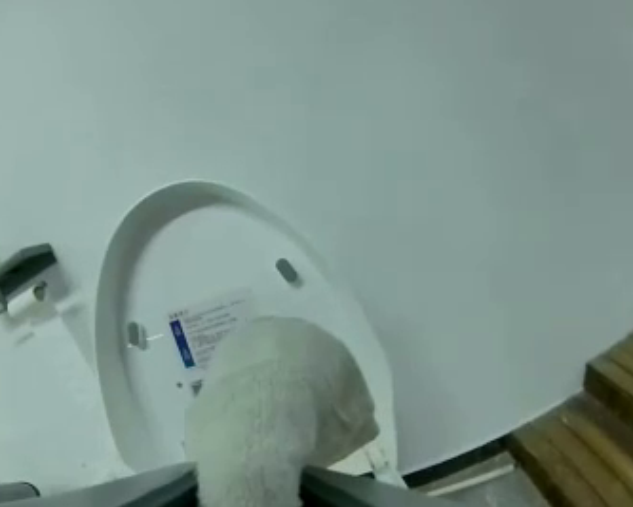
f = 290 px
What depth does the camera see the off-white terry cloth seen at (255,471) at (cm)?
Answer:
~6.2 cm
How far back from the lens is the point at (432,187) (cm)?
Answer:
~62.0 cm
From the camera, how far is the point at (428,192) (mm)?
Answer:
~620 mm
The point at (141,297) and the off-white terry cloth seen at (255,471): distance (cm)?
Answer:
~42.0 cm
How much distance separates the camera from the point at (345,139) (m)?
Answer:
~0.580 m
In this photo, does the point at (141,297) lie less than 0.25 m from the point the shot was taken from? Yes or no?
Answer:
no
